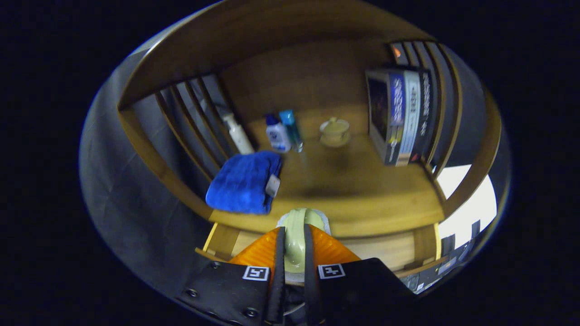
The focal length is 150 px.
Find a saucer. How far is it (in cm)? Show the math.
Pixel: (335, 144)
Endpoints: (320, 142), (350, 139)
Size in the image = sqrt((350 - 320)^2 + (142 - 139)^2) = 30 px
Real size ≈ 9.2 cm
Distance = focal length * real size / size in the image = 150 * 9.2 / 30 = 46.0 cm
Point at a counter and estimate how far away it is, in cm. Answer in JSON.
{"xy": [362, 190], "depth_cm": 28.4}
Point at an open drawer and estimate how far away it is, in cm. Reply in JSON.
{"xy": [385, 251], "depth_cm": 23.1}
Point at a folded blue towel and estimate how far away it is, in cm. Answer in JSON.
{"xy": [244, 181], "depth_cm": 31.5}
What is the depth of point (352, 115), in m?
0.415
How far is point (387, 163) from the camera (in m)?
0.318
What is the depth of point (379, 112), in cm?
29.6
